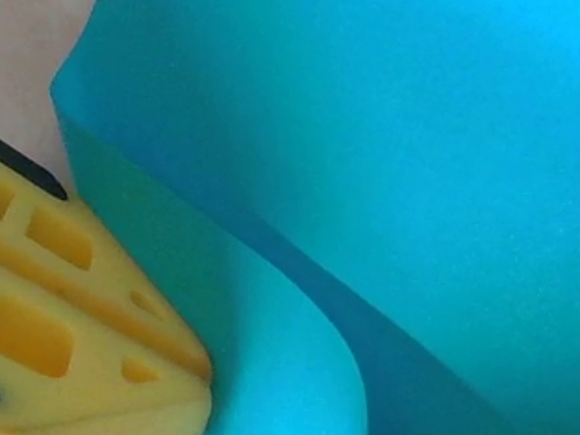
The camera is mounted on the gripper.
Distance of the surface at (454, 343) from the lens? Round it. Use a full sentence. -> The surface at (454, 343) sits 9cm from the camera.
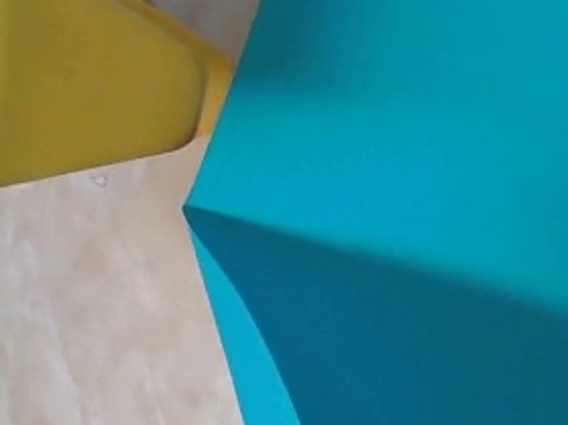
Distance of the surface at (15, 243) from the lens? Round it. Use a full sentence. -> The surface at (15, 243) sits 26cm from the camera.
